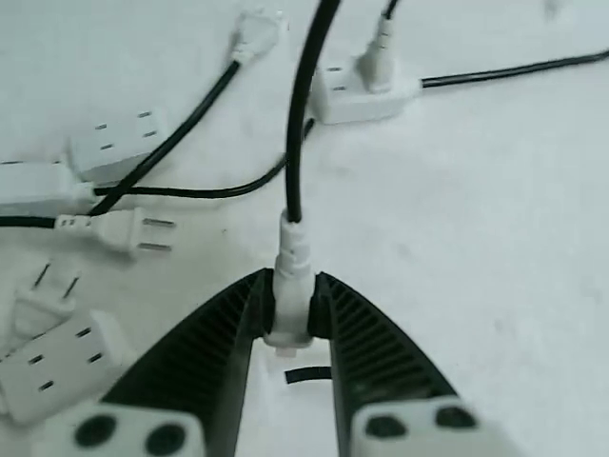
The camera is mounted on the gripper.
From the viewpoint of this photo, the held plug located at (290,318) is 12.7 centimeters away.
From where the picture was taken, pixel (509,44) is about 25.1 centimeters away.
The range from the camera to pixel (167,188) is 21.9 centimeters.
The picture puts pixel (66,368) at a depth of 19.7 centimeters.
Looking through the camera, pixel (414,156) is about 22.8 centimeters away.
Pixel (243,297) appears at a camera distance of 12.0 centimeters.
